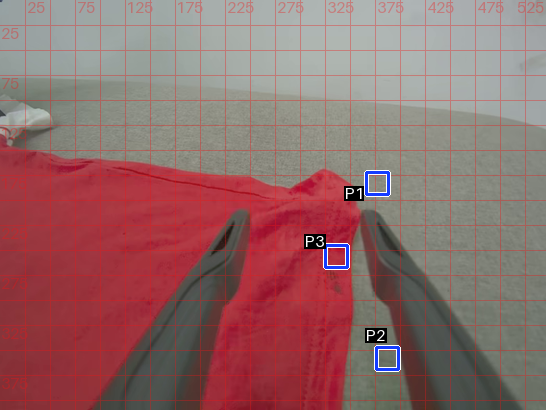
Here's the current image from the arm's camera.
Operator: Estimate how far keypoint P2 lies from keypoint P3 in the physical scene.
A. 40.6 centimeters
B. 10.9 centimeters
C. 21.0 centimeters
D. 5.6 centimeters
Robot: D. 5.6 centimeters
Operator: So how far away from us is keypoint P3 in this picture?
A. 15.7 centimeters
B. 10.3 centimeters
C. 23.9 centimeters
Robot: A. 15.7 centimeters
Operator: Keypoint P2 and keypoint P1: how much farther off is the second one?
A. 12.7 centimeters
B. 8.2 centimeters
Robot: B. 8.2 centimeters
